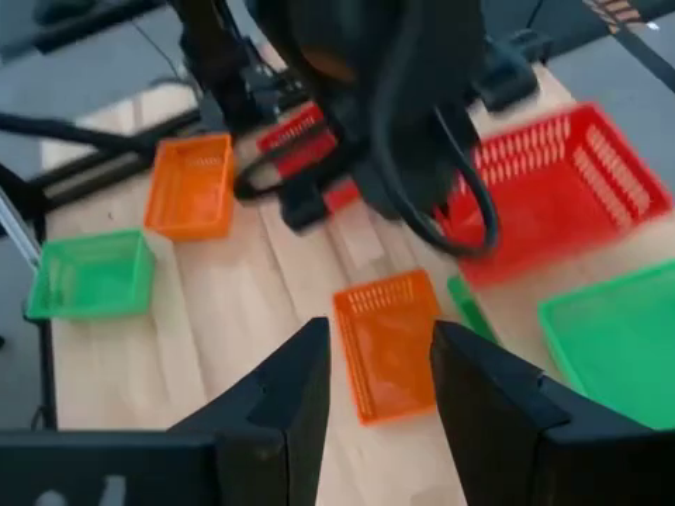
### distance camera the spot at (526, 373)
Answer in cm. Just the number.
7.6

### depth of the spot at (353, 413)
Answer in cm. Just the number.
51.6

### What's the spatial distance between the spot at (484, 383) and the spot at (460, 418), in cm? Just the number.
1.5

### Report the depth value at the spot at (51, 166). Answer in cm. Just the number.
78.1

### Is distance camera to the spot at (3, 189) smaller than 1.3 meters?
Yes.

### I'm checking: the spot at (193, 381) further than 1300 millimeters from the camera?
No.

